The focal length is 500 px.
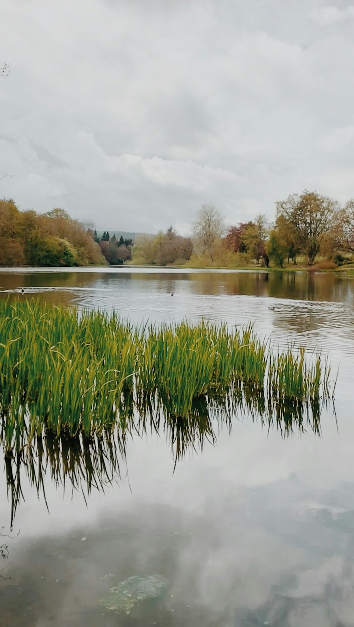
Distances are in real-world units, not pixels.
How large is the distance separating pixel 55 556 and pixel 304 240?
2675 inches

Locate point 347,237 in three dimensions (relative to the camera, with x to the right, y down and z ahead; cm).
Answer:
(1984, -882, 5771)

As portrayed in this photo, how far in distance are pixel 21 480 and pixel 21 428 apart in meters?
0.51

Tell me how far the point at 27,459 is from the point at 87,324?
4.23 m

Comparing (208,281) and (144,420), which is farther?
(208,281)

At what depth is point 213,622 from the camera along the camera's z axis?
254 centimetres

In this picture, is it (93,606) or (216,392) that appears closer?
(93,606)

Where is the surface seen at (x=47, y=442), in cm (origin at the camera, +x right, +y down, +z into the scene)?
(-126, 126, 495)

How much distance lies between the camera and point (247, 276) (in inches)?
2096

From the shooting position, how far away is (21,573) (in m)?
2.90

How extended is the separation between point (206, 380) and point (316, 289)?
86.0ft

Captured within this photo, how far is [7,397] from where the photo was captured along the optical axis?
17.8 ft

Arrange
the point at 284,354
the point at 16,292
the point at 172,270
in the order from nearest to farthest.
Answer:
1. the point at 284,354
2. the point at 16,292
3. the point at 172,270

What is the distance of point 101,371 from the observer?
5.76 m

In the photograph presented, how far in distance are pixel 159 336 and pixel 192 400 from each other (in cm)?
111

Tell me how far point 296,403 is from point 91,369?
306cm

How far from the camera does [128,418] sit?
615 cm

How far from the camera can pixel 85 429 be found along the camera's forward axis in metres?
4.92

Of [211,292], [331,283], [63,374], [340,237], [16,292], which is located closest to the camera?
[63,374]

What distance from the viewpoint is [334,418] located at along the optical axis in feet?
20.7

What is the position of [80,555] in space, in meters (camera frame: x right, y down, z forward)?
(-0.59, 1.47, 3.11)

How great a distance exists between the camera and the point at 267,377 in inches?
323

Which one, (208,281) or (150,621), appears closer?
(150,621)
